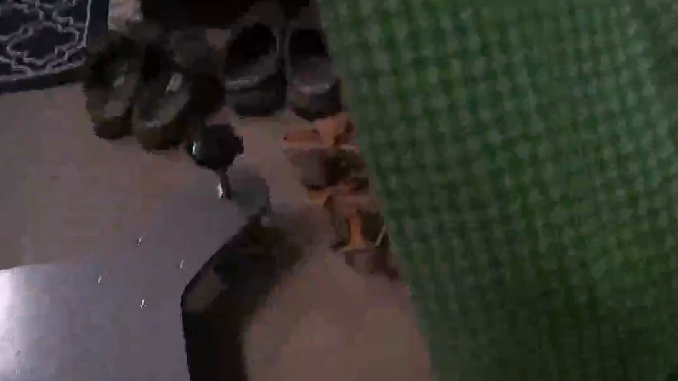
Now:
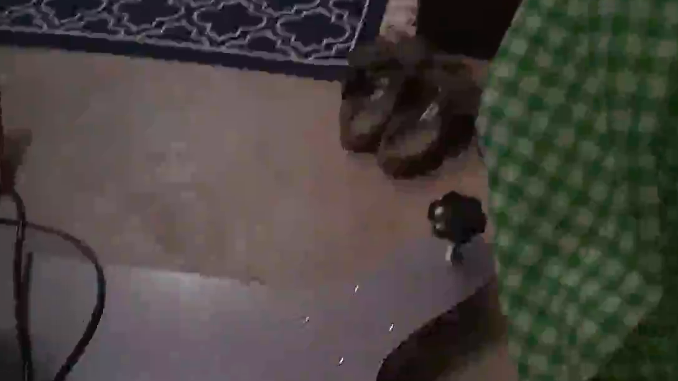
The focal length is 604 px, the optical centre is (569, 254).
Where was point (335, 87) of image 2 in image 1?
[77, 87]
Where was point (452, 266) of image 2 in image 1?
[226, 200]
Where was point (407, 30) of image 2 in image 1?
[135, 18]
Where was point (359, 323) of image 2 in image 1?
[150, 267]
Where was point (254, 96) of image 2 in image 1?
[2, 117]
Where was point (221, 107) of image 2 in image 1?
out of view
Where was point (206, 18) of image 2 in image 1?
out of view
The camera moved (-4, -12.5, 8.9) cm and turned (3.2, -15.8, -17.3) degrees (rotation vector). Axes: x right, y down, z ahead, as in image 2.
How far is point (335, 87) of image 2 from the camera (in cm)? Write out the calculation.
Same point in image 1: (77, 87)
Lens distortion: too large to triangulate
Depth ≈ 93.0 cm
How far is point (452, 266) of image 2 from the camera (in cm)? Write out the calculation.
Same point in image 1: (226, 200)
Lens distortion: too large to triangulate
Depth ≈ 66.7 cm
